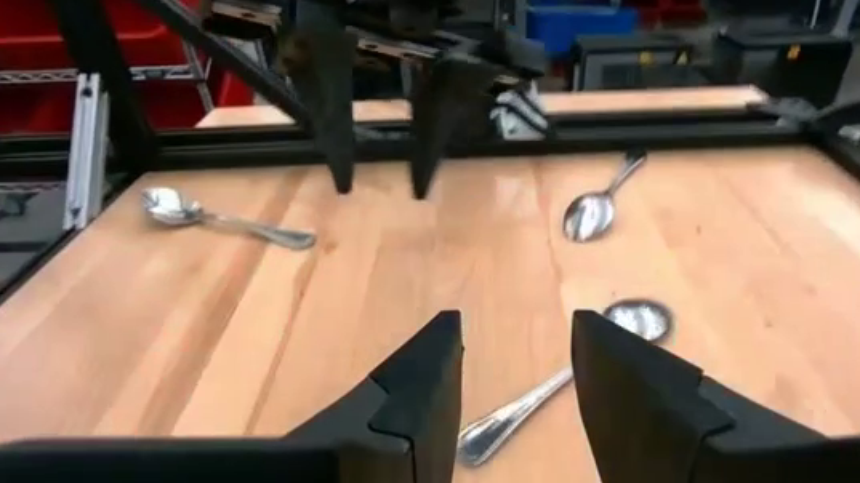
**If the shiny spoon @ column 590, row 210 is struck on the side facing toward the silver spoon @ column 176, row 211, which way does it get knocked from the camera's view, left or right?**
right

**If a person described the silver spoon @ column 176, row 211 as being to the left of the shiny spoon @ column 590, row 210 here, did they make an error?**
no

